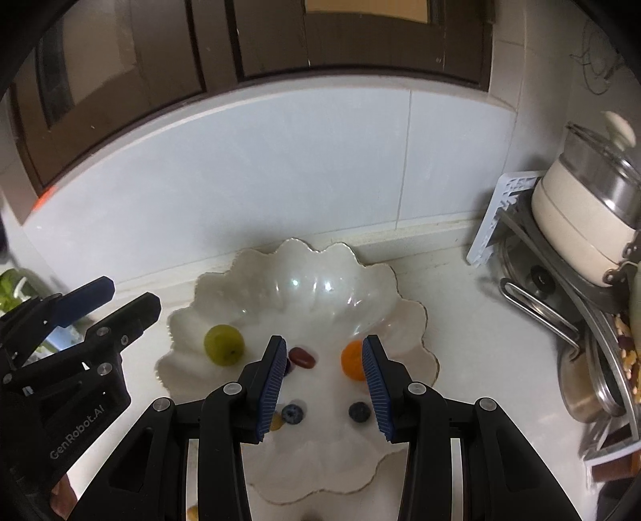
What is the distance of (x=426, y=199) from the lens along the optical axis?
31.2 cm

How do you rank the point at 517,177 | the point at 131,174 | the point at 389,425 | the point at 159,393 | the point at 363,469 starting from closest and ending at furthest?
the point at 389,425, the point at 363,469, the point at 131,174, the point at 517,177, the point at 159,393

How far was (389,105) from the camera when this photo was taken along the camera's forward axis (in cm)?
20.5

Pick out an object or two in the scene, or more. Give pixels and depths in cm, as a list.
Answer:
- pot lids (533, 280): 28.7 cm
- scalloped bowl (404, 320): 24.5 cm
- table (472, 320): 29.2 cm

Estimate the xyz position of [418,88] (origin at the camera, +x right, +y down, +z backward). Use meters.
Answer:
(0.104, -0.207, -0.201)

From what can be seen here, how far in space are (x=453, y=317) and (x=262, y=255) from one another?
0.872 feet

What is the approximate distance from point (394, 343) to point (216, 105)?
1.008 ft

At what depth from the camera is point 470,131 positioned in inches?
9.22

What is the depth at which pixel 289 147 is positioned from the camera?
22.6 centimetres

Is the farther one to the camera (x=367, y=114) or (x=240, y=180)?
(x=240, y=180)

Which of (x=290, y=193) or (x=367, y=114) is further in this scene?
(x=290, y=193)

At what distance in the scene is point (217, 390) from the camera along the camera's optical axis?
73 millimetres

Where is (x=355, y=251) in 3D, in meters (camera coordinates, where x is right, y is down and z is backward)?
(0.044, -0.033, -0.340)

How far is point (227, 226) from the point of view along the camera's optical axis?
0.927 feet

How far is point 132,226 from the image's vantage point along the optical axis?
240 millimetres

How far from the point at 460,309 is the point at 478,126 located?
0.252 m

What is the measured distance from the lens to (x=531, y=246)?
0.682 feet

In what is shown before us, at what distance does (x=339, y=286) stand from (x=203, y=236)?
0.603 feet
